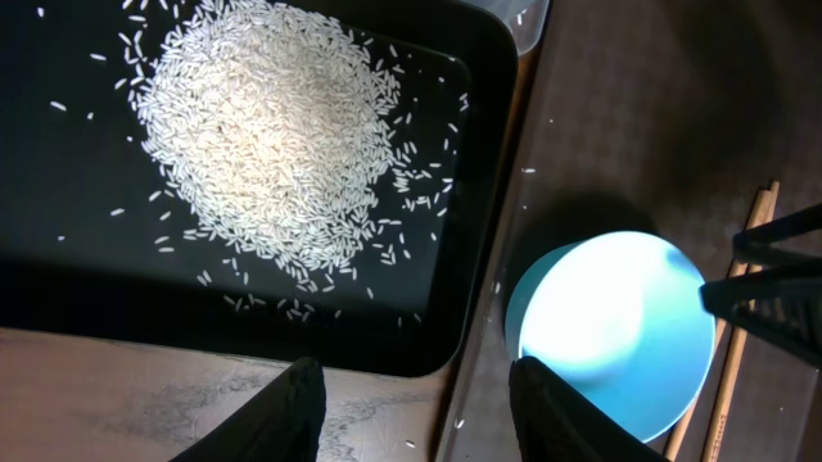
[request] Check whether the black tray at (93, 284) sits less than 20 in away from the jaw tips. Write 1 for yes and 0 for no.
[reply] 1
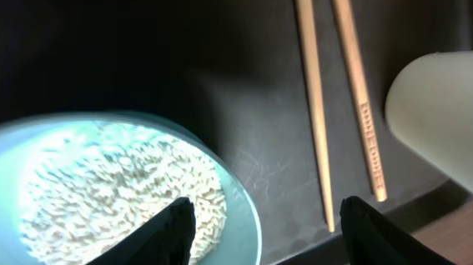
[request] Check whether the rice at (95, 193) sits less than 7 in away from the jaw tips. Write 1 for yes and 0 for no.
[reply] 1
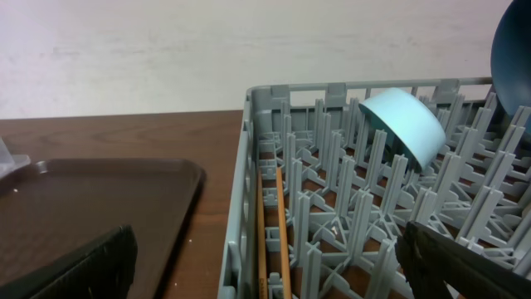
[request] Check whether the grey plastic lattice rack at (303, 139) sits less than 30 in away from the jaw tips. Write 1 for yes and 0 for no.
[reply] 1
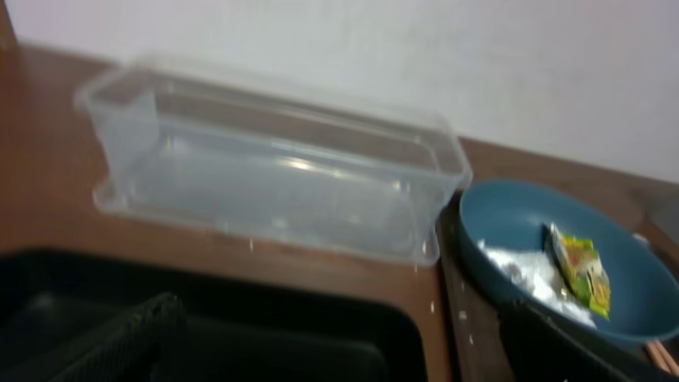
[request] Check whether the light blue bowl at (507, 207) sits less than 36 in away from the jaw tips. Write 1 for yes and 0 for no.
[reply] 1
